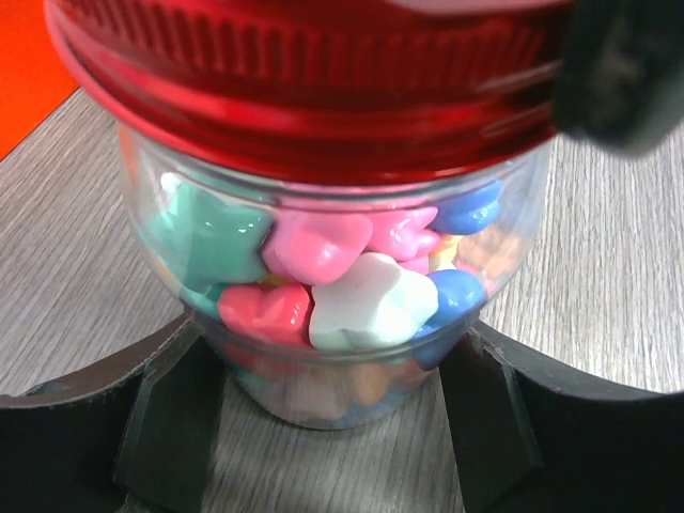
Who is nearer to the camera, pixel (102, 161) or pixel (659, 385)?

Pixel (659, 385)

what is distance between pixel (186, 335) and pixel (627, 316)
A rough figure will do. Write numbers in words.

Sixteen centimetres

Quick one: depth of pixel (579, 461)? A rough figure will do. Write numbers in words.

Six centimetres

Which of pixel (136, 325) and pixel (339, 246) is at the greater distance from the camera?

Pixel (136, 325)

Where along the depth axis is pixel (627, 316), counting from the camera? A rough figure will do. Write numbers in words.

Sixteen centimetres

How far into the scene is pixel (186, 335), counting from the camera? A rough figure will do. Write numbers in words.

Eleven centimetres

